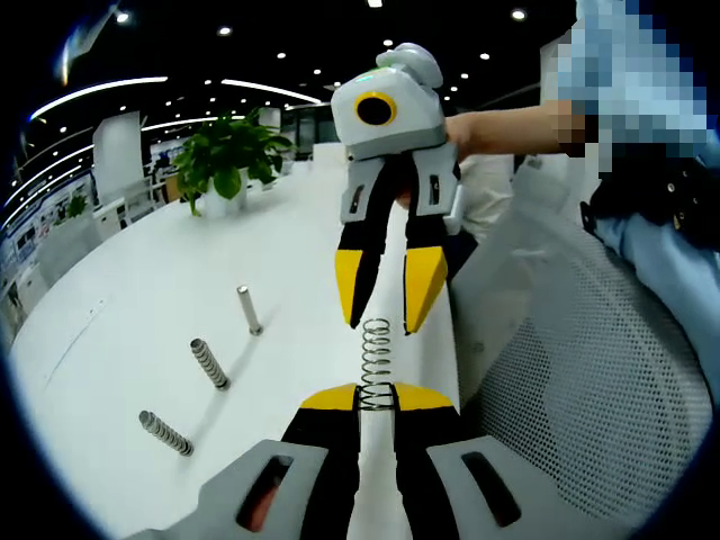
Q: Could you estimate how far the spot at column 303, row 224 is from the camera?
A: The depth is 52.3 centimetres.
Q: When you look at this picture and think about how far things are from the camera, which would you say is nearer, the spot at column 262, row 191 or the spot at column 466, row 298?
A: The spot at column 466, row 298, it seems.
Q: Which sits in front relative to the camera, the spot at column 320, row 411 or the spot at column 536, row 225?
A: The spot at column 320, row 411, I think.
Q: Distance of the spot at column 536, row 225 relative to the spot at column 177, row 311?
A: Close to 47.4 centimetres.
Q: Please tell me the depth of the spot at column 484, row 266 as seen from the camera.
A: That's 28.0 centimetres.
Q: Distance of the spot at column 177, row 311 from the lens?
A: That's 25.5 centimetres.
